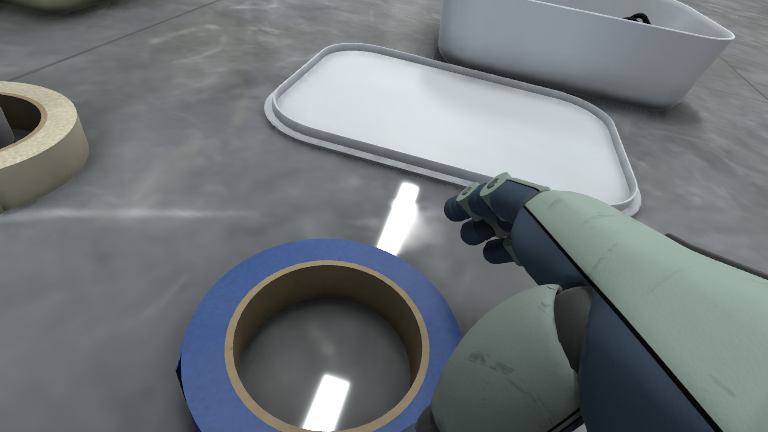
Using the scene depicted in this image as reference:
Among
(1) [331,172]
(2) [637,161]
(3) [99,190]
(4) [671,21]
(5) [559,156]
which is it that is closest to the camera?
(3) [99,190]

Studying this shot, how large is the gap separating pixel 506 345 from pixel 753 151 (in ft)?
1.737

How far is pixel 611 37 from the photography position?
0.427 meters

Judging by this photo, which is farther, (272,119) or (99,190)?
(272,119)

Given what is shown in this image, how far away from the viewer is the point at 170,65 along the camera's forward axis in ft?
1.266

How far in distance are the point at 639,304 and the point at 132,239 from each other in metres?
0.237

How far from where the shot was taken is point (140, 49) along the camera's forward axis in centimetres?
40.1

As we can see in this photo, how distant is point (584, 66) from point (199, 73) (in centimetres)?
39.3

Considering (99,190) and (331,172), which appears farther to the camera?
(331,172)

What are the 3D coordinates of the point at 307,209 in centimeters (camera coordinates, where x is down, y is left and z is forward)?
(-0.4, 4.8, 26.5)

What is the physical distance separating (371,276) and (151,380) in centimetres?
10.1

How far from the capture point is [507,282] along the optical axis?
0.244 m

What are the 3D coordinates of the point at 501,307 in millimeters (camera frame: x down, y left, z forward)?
(18, -23, 83)

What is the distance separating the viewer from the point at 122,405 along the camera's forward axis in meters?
0.163

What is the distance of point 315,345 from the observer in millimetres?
195

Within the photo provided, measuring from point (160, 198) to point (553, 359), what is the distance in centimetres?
24.6

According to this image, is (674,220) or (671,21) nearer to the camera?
(674,220)

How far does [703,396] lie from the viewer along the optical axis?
5.1 centimetres

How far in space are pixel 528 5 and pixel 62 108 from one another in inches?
15.98

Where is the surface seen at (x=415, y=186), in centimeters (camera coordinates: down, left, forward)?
(-2.1, -2.3, 30.2)

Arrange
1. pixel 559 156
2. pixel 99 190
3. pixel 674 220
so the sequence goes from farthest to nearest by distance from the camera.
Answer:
pixel 559 156 → pixel 674 220 → pixel 99 190

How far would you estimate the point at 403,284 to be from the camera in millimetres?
198

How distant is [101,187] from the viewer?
0.825ft
